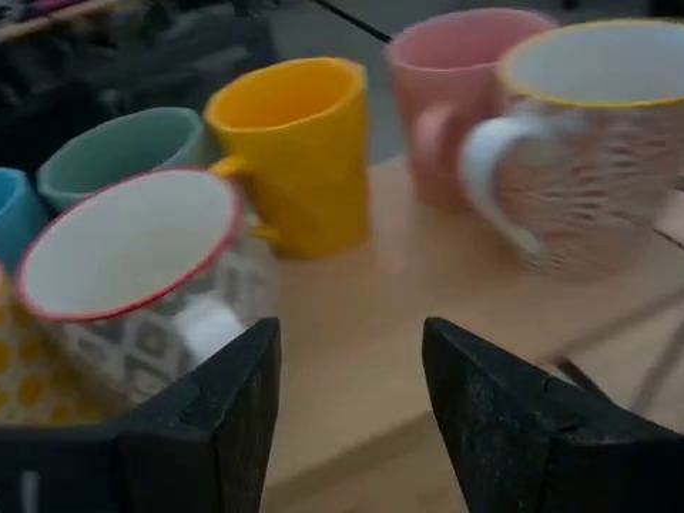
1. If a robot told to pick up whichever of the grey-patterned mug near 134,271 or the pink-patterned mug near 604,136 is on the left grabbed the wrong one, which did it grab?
the pink-patterned mug
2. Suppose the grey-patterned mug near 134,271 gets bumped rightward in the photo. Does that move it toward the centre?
yes
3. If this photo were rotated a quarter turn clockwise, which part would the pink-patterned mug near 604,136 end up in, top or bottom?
bottom
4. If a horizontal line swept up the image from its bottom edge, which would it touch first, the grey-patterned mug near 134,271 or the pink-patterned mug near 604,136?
the grey-patterned mug
